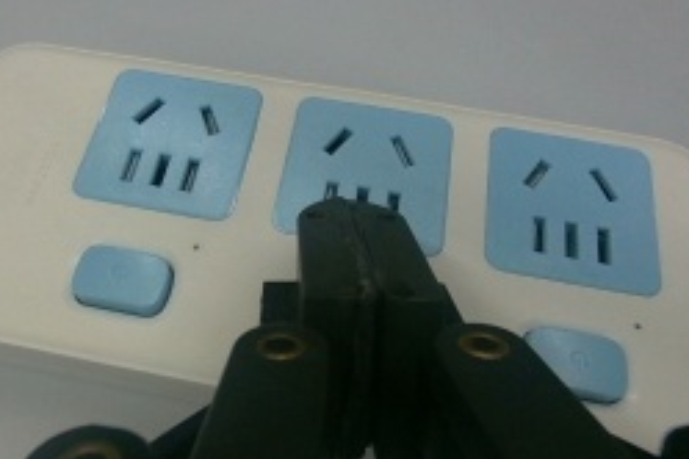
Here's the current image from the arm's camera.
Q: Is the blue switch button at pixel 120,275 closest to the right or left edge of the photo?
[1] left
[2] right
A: 1
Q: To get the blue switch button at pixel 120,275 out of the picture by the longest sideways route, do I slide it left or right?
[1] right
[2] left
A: 1
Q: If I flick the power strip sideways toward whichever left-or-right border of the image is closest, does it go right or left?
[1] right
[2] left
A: 2
